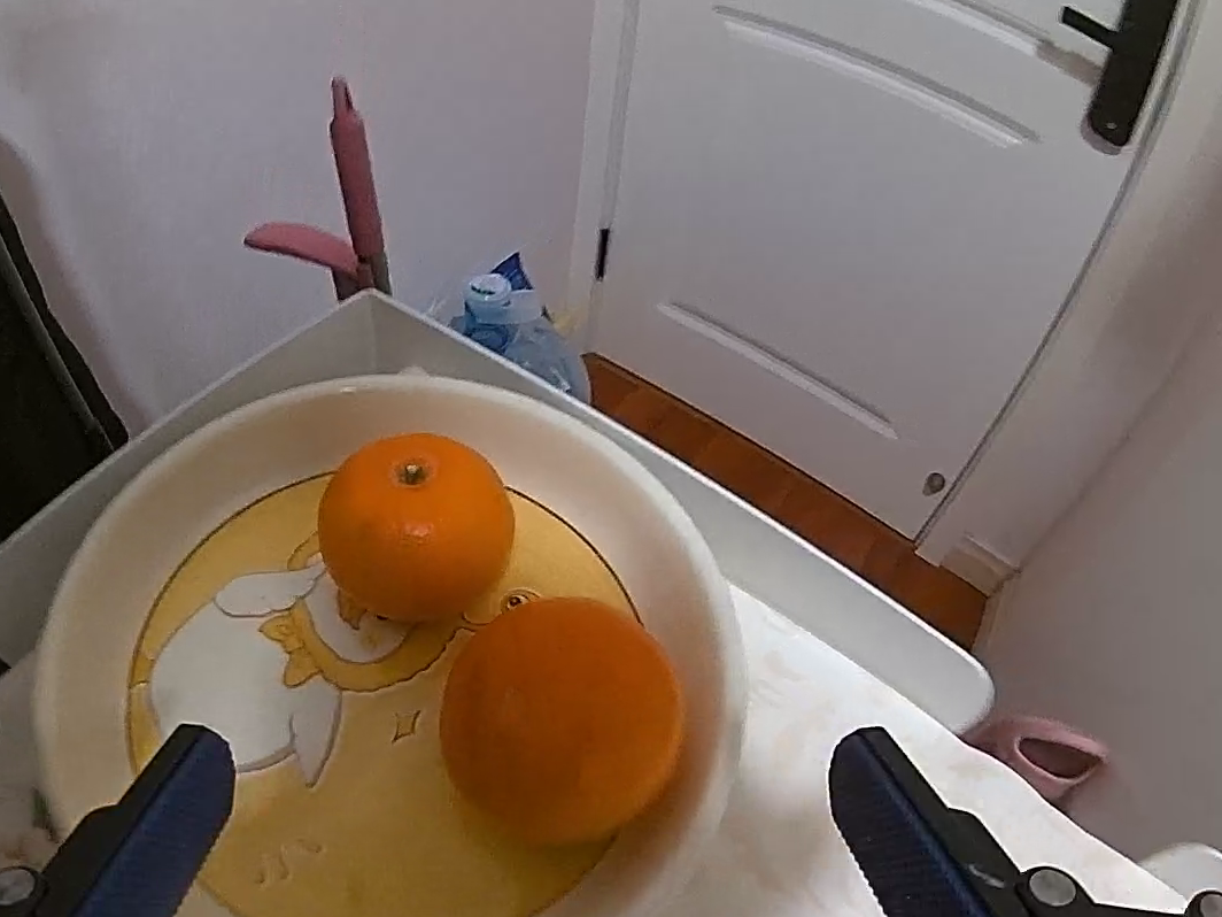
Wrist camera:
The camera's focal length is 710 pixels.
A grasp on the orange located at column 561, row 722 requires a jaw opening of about 0.057 m.
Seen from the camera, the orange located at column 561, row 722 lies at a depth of 0.151 m.
